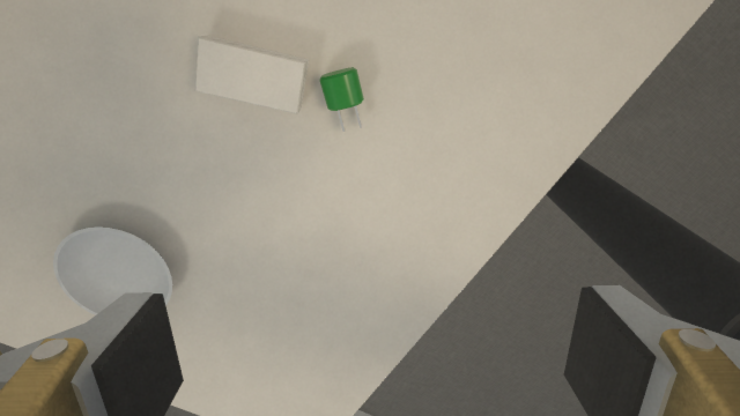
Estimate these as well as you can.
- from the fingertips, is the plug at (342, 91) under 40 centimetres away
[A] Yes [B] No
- A
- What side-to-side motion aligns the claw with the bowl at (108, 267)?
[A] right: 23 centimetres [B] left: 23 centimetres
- B
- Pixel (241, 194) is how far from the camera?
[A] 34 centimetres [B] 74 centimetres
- A
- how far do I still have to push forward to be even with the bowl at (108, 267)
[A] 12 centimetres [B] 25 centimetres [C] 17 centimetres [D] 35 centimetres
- B
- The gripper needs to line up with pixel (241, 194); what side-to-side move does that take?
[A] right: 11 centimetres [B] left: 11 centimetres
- B
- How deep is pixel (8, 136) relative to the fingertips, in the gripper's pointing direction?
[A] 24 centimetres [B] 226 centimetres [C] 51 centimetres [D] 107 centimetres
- A
